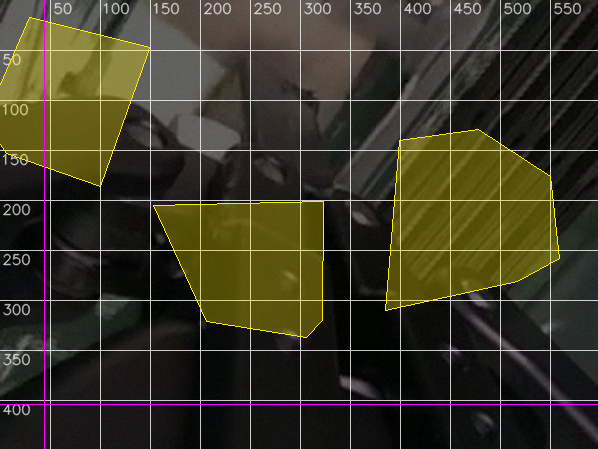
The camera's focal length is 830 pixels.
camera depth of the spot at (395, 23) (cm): 16
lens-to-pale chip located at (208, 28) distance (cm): 15
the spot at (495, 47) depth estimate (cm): 17
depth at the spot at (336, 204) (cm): 13
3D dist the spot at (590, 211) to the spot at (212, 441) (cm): 14
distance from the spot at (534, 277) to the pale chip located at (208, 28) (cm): 10
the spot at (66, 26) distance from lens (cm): 15
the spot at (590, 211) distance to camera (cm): 19
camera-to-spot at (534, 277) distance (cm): 20
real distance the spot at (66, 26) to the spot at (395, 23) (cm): 6
